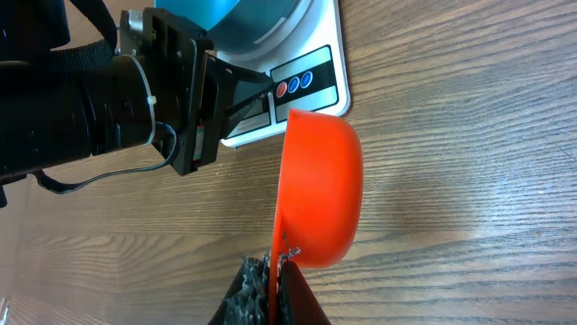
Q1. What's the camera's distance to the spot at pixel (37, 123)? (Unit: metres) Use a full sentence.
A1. From where the picture was taken, the spot at pixel (37, 123) is about 0.146 metres away.

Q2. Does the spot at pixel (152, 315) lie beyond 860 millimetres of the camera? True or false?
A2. False

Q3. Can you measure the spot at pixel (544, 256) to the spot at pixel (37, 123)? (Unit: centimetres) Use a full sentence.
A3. The distance of the spot at pixel (544, 256) from the spot at pixel (37, 123) is about 28.0 centimetres.

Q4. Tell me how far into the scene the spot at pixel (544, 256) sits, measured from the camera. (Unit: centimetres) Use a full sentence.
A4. The spot at pixel (544, 256) lies at roughly 18.8 centimetres from the camera.

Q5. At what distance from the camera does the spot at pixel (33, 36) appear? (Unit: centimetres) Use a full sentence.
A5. The estimated depth of the spot at pixel (33, 36) from the camera is 13.2 centimetres.

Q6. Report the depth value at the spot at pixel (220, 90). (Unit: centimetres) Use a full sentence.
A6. The spot at pixel (220, 90) appears at a camera distance of 21.0 centimetres.

